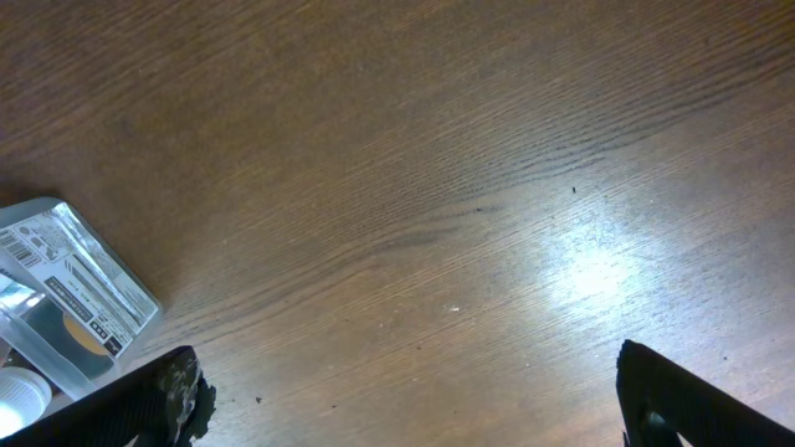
Is the separation between the label near [59, 256] and the tool tip below 10 centimetres?
Answer:
no
